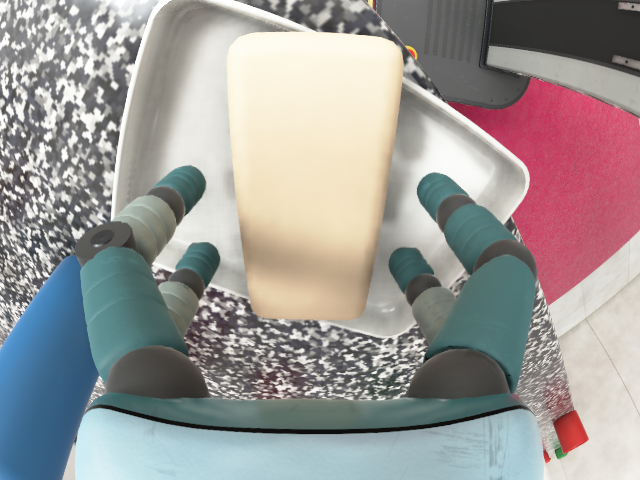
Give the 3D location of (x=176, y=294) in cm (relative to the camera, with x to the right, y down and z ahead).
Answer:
(-5.3, 2.0, 10.4)

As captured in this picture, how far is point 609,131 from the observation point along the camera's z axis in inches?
33.64

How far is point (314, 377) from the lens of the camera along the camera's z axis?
256mm

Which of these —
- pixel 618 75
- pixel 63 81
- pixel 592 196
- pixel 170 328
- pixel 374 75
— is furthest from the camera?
pixel 592 196

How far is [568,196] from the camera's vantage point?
1046mm

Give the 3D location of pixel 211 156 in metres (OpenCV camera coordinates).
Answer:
(-0.051, -0.039, 0.136)

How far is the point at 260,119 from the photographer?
0.086 meters

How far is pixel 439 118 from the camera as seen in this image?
0.126m

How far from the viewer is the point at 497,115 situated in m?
0.871

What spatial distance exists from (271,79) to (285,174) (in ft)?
0.100

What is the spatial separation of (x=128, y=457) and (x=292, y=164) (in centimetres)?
8.7

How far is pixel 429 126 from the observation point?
12.9 centimetres

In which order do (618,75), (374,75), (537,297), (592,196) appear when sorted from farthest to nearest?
(592,196), (618,75), (537,297), (374,75)

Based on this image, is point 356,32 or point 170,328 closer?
point 170,328

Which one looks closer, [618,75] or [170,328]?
[170,328]

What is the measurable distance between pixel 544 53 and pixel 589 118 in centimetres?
83.9

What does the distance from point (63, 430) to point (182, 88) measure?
184mm

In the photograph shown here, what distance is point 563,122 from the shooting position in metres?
0.861

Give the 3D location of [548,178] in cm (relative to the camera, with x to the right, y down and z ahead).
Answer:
(92.9, -25.0, 100.1)

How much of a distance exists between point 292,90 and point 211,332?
192 millimetres

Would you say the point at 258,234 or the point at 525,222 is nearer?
the point at 258,234

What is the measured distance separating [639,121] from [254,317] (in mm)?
1785

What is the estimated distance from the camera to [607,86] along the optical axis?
0.844 feet
